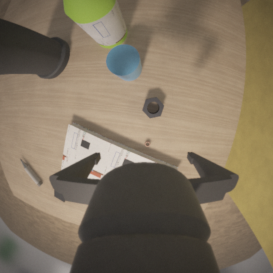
Note to self: check how much farther the marker located at column 31, row 173 is from the camera than the nut located at column 153, row 115. In cm, please. No need to be exact. Digits only.
8
Find the distance between the marker located at column 31, row 173 and the bottle located at column 97, row 18. In cm, please. No need to be exact. Digits only.
40
Give the depth of the cylinder located at column 124, row 62 relative to the camera. In cm, please. No need to be exact. Digits only.
15
Could you estimate how far the bottle located at column 97, row 18 is from the camera? In cm, please. No need to be exact. Digits only.
10
The cylinder located at column 124, row 62 from the nut located at column 153, row 115, distance? In cm, please. No need to be exact. Digits only.
10
which of pixel column 9, row 150 and pixel column 0, row 111 does the camera see from farther away
pixel column 9, row 150
